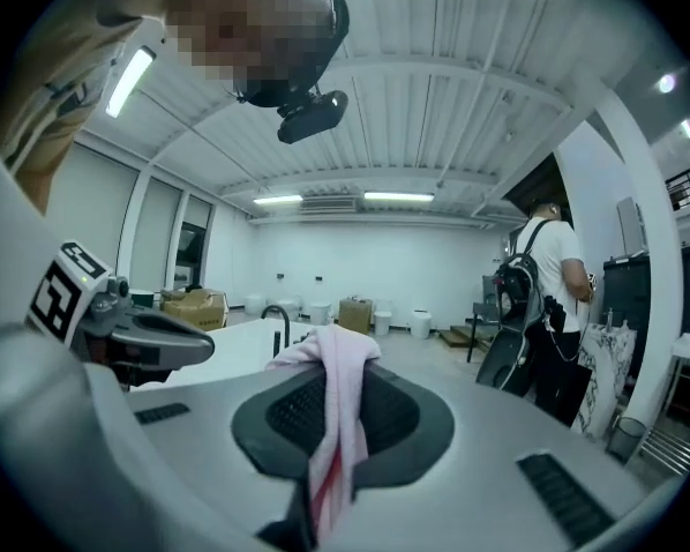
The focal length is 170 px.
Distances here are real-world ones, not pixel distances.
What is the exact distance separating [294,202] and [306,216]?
44.8cm

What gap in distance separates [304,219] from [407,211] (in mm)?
2477

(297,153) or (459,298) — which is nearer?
(297,153)

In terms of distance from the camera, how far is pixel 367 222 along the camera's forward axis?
402.1 cm

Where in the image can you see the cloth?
[332,411]

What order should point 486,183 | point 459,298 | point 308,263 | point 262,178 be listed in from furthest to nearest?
point 308,263, point 459,298, point 262,178, point 486,183

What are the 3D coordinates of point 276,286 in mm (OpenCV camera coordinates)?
(-1839, 295, 4485)

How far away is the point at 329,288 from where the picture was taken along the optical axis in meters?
4.143

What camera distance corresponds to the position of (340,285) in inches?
160.64

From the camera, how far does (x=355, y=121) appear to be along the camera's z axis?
1.633 m

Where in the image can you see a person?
[548, 320]

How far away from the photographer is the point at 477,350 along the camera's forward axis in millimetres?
2359

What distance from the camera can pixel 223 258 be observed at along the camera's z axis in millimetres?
3767

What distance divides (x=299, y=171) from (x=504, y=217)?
162.51 inches

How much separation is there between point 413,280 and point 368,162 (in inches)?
100.70

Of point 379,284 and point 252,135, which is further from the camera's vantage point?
point 379,284

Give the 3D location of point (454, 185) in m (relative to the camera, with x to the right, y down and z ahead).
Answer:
(1.878, -1.571, 2.490)

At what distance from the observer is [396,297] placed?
148.44 inches

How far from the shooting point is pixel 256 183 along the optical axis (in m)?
2.748
